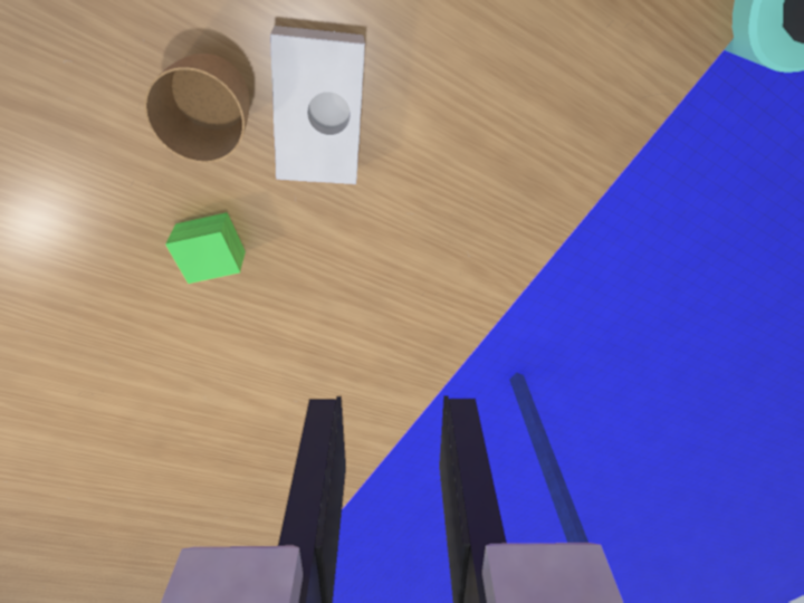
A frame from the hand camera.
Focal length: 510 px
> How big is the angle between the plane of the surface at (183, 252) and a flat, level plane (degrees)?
approx. 0 deg
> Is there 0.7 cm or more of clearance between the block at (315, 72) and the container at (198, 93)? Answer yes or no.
yes
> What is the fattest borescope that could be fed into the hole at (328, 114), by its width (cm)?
approx. 2.7 cm
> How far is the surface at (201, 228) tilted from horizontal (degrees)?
approx. 90 deg
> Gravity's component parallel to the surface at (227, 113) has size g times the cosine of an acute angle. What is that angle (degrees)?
approx. 90 deg
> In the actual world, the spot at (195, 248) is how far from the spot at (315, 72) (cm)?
approx. 14.9 cm
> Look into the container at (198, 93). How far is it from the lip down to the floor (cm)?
approx. 4.4 cm
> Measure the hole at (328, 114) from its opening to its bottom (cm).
approx. 1.2 cm
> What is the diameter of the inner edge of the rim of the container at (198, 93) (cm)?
approx. 5.1 cm
